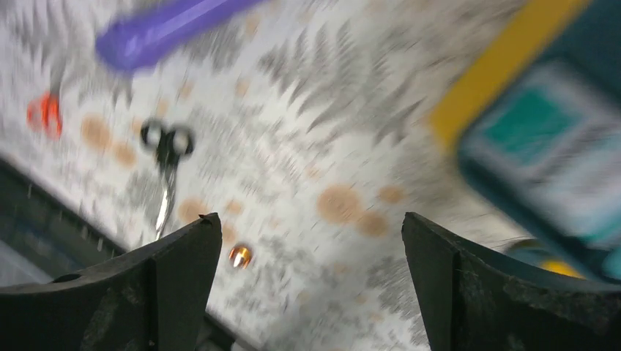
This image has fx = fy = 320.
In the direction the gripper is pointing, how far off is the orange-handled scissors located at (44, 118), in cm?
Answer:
20.9 centimeters
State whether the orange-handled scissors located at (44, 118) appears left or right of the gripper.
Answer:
left
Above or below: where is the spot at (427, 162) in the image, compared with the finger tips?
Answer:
above
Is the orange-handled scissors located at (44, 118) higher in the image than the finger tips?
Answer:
yes
